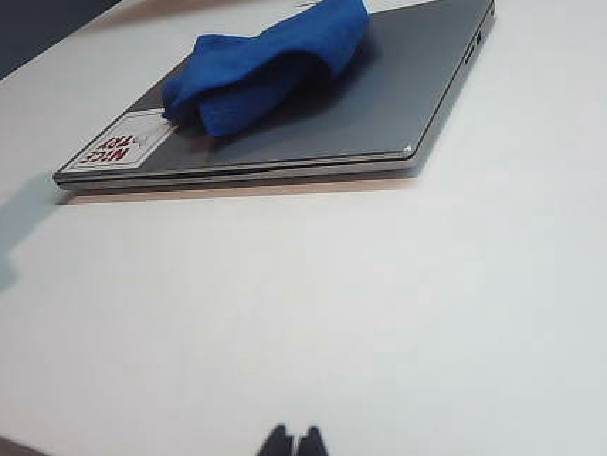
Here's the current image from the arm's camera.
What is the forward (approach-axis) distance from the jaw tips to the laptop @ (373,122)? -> 32.1 centimeters
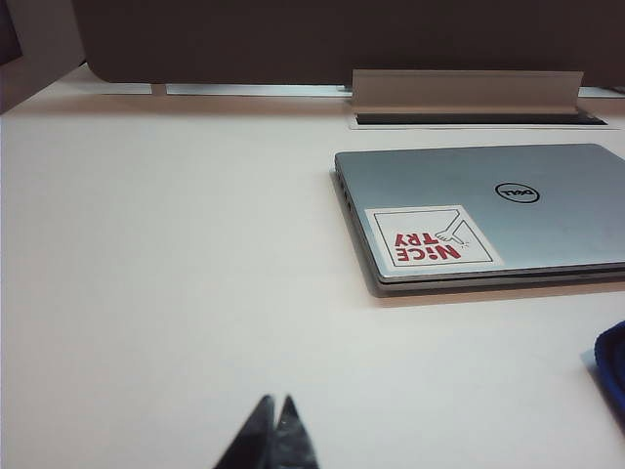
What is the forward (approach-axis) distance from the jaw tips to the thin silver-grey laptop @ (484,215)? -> 28.8 centimeters
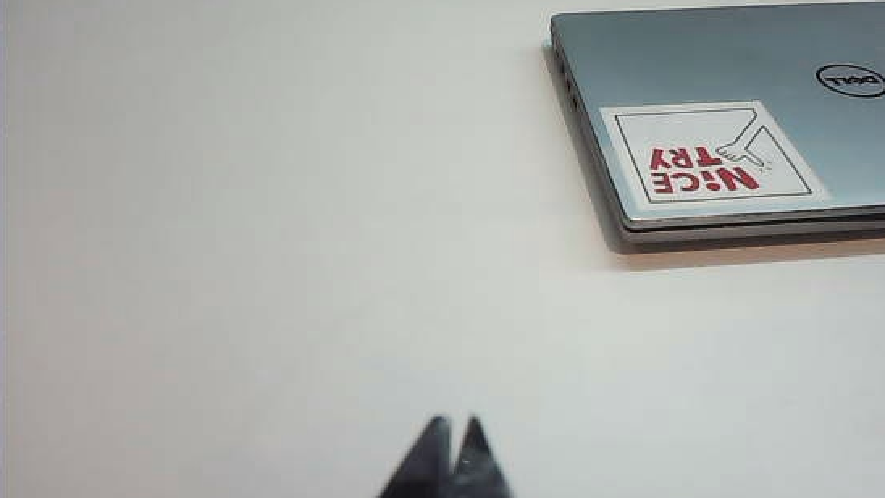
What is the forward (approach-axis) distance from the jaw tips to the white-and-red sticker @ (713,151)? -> 25.5 centimeters
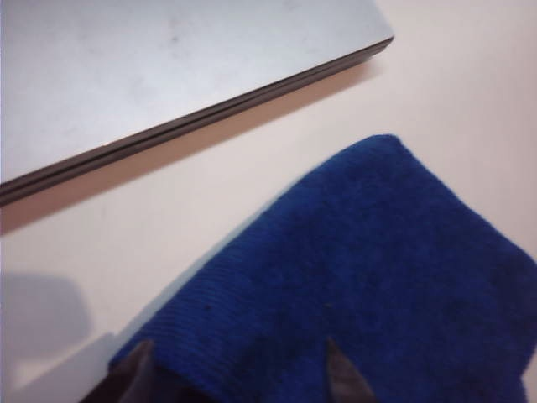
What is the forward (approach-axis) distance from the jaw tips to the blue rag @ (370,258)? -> 7.6 centimeters
